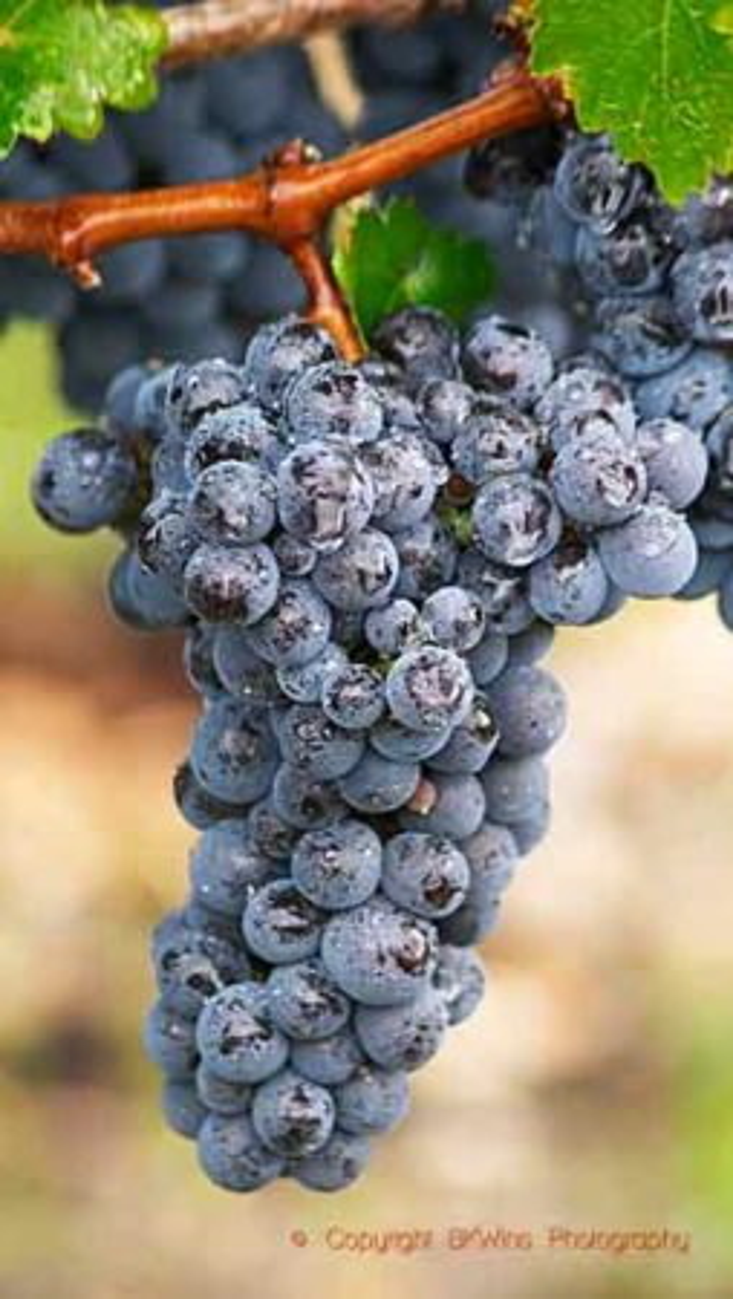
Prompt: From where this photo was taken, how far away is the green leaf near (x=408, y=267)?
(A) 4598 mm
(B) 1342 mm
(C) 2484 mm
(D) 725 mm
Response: D

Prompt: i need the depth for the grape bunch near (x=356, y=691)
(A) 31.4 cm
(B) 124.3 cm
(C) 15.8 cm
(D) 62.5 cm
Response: D

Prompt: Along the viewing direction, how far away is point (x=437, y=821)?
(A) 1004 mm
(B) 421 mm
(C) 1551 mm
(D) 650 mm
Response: D

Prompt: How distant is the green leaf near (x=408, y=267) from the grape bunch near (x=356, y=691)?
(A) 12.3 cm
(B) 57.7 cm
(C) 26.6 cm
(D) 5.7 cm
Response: A

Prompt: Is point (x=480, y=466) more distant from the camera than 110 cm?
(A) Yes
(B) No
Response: B

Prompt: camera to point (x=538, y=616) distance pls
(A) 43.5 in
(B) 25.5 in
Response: B

